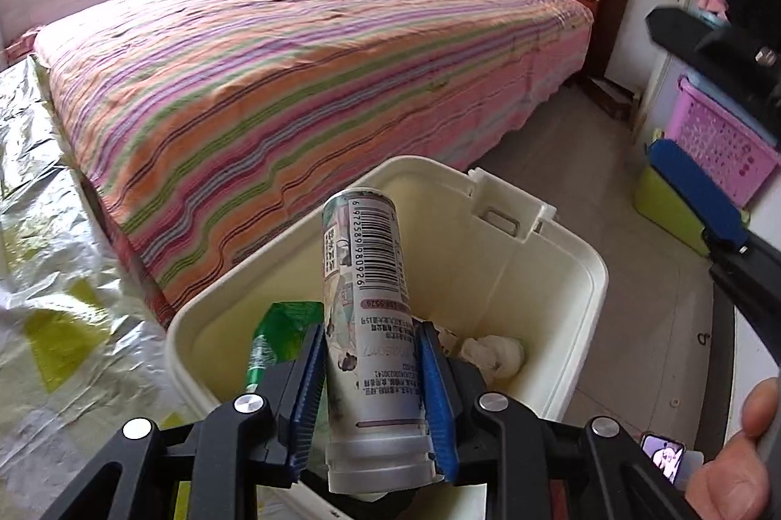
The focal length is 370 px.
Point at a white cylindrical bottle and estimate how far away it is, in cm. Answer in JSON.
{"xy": [378, 449], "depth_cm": 9.1}
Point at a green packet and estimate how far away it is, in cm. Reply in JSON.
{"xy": [280, 334], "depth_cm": 17.4}
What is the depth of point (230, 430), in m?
0.070
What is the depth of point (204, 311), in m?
0.163
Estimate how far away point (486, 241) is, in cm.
26.1
